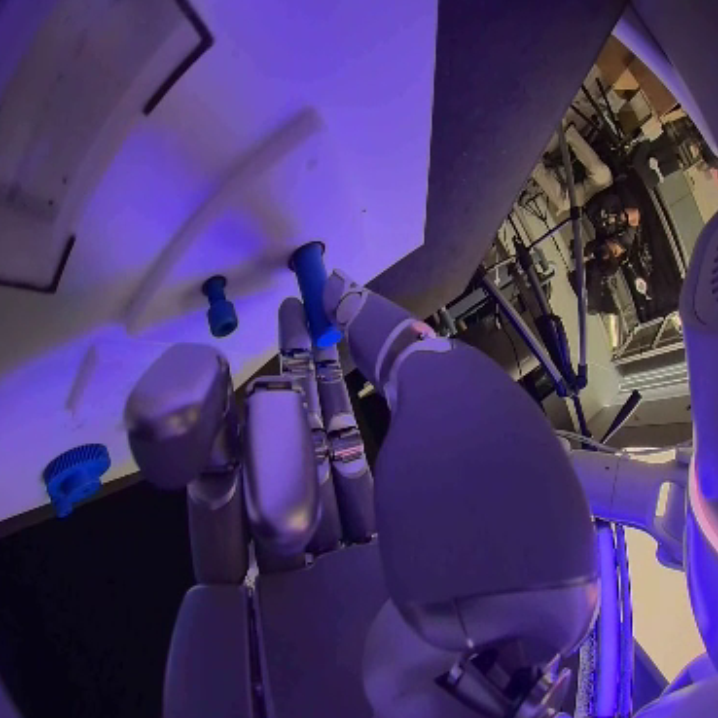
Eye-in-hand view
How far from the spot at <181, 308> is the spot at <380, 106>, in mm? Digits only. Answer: 116
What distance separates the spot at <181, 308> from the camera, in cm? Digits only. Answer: 11.5
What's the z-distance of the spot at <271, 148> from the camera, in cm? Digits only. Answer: 8.2
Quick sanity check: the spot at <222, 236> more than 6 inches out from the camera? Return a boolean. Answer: false
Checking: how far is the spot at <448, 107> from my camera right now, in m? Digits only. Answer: 0.109
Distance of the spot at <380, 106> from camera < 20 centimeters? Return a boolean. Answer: true
